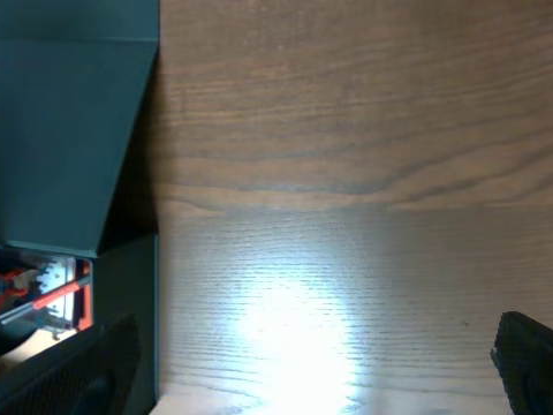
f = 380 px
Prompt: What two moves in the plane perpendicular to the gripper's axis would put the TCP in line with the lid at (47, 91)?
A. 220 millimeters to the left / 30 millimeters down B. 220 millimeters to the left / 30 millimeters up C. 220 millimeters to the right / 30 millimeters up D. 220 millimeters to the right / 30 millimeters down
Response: B

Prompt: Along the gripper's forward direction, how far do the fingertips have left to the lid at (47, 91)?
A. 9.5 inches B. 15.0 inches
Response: A

